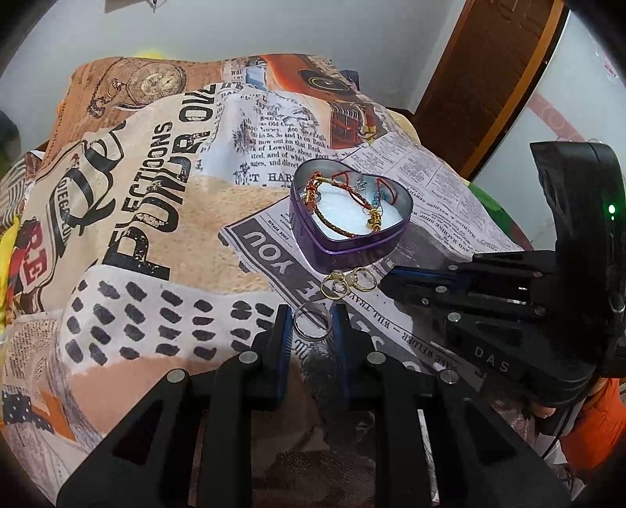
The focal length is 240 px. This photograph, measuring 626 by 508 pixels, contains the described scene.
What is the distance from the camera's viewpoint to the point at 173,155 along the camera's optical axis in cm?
20.1

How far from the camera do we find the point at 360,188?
20.5 centimetres

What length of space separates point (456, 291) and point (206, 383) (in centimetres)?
13.6

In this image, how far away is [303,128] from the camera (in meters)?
0.257

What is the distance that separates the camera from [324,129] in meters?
0.275

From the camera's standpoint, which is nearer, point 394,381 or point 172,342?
point 394,381

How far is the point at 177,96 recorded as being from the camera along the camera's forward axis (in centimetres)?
21.8

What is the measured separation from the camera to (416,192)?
250 mm

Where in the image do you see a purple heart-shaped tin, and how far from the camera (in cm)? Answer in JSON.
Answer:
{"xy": [344, 238], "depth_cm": 15.2}

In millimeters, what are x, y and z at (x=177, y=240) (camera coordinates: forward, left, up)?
(133, 84, 7)

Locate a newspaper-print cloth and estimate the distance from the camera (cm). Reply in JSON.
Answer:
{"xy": [164, 219], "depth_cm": 13.2}

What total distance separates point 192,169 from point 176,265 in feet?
0.325

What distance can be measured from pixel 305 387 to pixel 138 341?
84 millimetres

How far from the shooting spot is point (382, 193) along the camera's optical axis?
8.00 inches

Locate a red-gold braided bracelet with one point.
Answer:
[344, 207]

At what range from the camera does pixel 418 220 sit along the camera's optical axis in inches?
8.61

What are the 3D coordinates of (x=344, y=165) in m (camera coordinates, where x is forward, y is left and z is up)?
(0.205, -0.027, 0.078)

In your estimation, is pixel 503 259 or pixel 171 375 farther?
pixel 503 259

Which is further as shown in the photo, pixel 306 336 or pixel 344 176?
pixel 344 176

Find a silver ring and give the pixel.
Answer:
[312,321]

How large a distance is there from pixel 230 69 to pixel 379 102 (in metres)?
1.613
